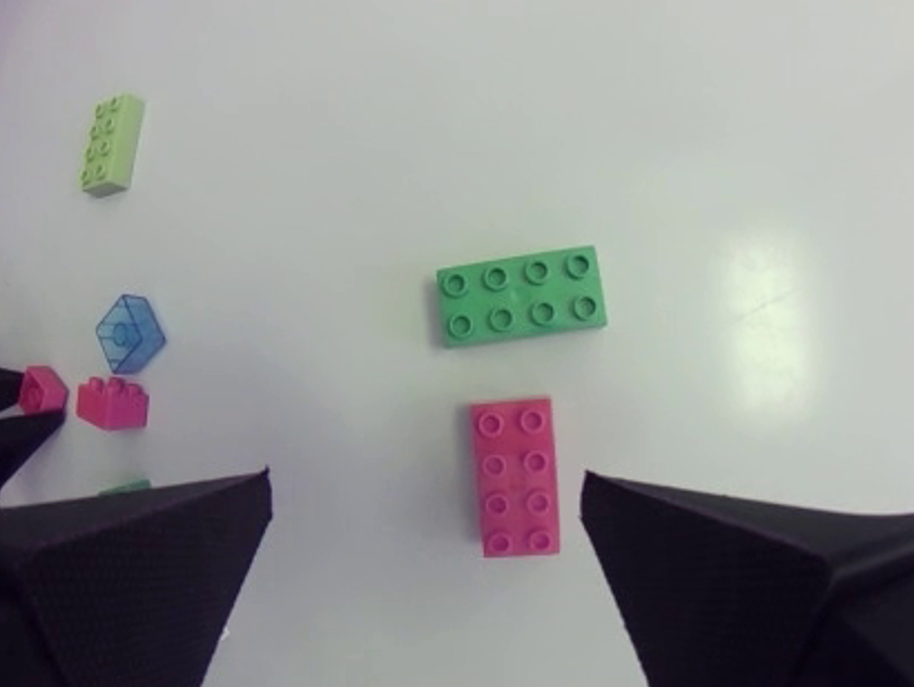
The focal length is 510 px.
Need the green brick @ (x=518, y=297)'s length.
Answer: 6.3 cm
Measured side to side, is the green brick @ (x=518, y=297) larger than 7 cm? Return a boolean.
Answer: false
To pick up the red brick @ (x=516, y=476), how wide is it across?
Answer: 3.1 cm
Looking at this photo, what's the depth of the green brick @ (x=518, y=297)?
Answer: 19.1 cm
The red brick @ (x=516, y=476) is how far from the camera?
Answer: 18.9 cm
